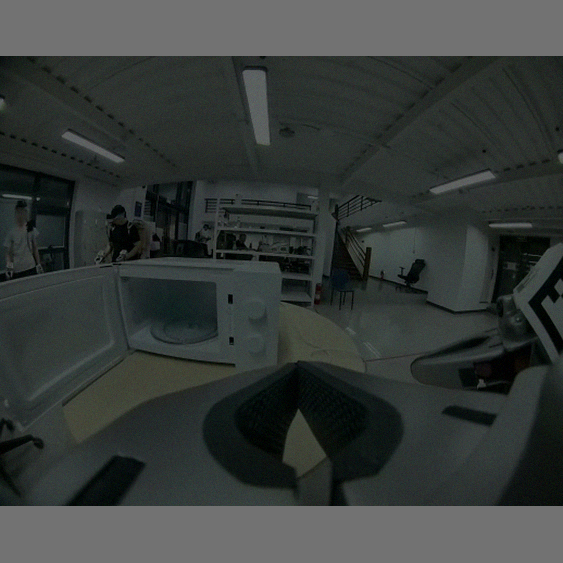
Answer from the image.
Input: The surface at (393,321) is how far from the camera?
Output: 2.61 m
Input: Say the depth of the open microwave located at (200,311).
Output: 0.63 m
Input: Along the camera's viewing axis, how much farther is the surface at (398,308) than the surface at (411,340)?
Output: 1.34 m
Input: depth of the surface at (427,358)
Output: 0.12 m
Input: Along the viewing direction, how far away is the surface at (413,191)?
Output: 3.01 m
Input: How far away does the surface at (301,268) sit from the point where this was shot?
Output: 3.87 m
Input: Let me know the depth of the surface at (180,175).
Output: 3.15 m
